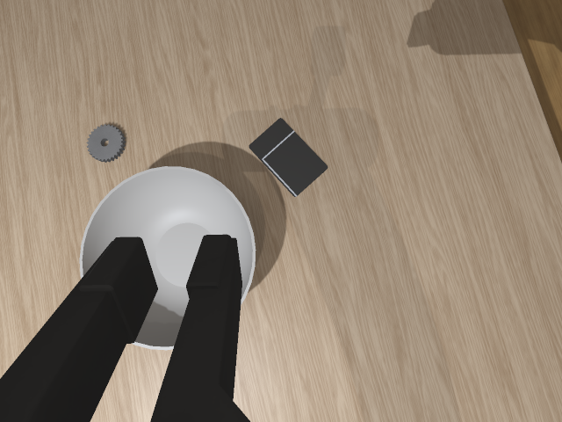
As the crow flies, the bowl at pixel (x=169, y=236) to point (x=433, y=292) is 307mm.
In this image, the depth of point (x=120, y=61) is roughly 427mm.
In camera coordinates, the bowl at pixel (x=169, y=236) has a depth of 388mm.
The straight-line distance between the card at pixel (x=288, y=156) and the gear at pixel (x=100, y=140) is 236mm.
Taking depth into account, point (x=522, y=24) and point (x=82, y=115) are 618mm apart.
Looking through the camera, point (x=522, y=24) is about 463mm away.
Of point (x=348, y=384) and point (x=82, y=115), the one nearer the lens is point (x=348, y=384).
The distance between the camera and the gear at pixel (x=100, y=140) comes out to 407mm.
